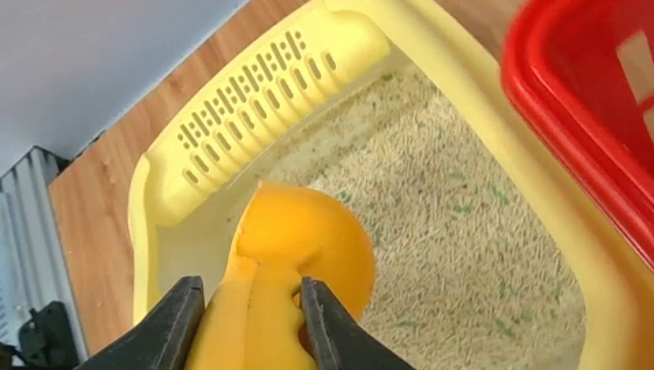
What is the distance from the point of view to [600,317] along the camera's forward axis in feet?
0.737

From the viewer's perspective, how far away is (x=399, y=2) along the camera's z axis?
0.385 metres

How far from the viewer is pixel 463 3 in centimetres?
48.1

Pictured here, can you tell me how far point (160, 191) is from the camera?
0.438 metres

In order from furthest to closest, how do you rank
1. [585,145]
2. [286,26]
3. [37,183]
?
[37,183] > [286,26] > [585,145]

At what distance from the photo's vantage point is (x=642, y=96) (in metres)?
0.230

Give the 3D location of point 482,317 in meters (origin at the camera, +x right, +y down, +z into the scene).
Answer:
(0.099, 0.086, 0.390)

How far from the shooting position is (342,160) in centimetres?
47.9

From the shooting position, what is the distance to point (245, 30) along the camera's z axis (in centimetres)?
58.5

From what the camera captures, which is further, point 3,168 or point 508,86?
point 3,168

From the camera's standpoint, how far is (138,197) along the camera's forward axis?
432 mm

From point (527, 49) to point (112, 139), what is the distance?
53.7 centimetres

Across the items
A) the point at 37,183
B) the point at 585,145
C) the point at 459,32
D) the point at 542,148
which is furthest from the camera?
the point at 37,183

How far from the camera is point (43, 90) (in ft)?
2.059

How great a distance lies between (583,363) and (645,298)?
0.148 feet

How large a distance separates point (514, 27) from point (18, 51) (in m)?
0.550

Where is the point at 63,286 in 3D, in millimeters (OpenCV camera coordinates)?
(-281, 107, 589)

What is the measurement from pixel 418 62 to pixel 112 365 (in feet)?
0.913

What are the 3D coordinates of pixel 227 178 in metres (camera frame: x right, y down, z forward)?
(-0.076, -0.005, 0.437)

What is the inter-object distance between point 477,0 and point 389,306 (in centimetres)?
24.3

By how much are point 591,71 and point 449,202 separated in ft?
0.737

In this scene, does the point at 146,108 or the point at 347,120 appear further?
the point at 146,108

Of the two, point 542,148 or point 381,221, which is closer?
point 542,148
